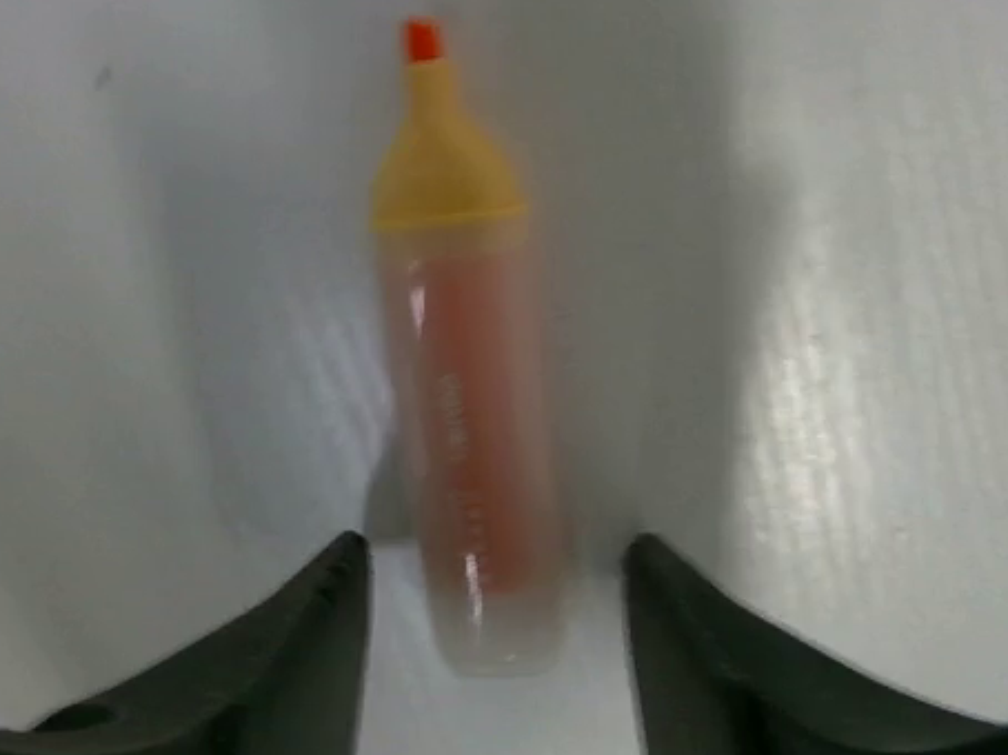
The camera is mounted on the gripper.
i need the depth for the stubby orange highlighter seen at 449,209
123 millimeters
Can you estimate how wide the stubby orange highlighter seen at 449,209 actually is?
23 millimeters
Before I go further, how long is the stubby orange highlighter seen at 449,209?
106 millimeters
